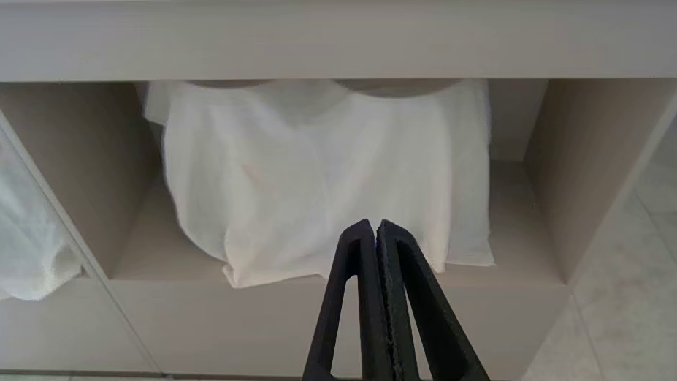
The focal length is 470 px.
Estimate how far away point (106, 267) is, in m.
0.848
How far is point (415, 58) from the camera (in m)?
0.518
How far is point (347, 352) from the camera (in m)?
0.976
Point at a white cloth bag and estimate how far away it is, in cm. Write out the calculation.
Position in the image: (300, 156)
Endpoints: (168, 185), (488, 179)
Apparent size = √((488 − 168)² + (185 − 179)²) = 320 px
True size ≈ 53.3 cm
Distance from the camera = focal length × true size / apparent size = 470 × 53.3 / 320 = 78.3 cm
